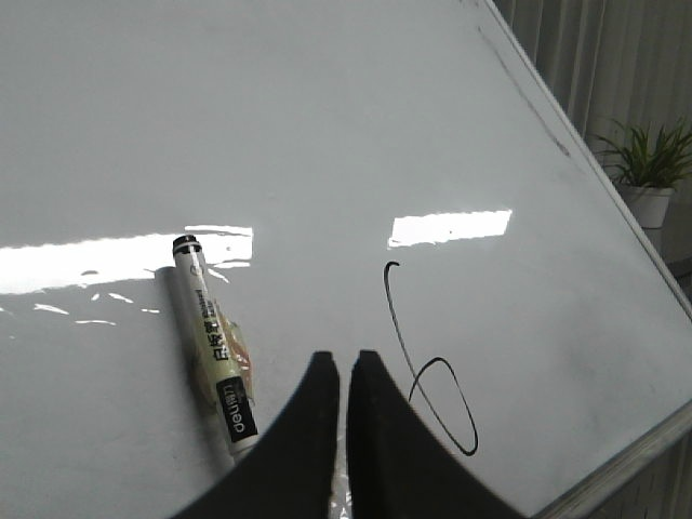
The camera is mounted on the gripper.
Of the spot at (x=131, y=36) and the marker near (x=211, y=346), which is a longer way from the camera? The spot at (x=131, y=36).
the spot at (x=470, y=479) or the spot at (x=372, y=178) nearer to camera The spot at (x=470, y=479).
Looking at this photo, what's the depth of the spot at (x=156, y=387) (centimeters)? A rough figure will do. 25 cm.
camera to the spot at (x=25, y=270) distance pls
[centimeters] A rough figure will do. 24 cm.
What's the range from the camera to the spot at (x=462, y=213) (centimeters)? A rough figure will do. 45 cm.
Estimate, in the real 3D scene, the distance from the marker near (x=211, y=346) to the spot at (x=131, y=36). [centimeters] A rough figure will do. 22 cm.
I want to know how far the spot at (x=493, y=177) is from the camera. [centimeters] A rough figure will do. 51 cm.
How far apart, point to point, are the spot at (x=372, y=178) and the spot at (x=156, y=387) (centimeters)? A rough figure will do. 23 cm.
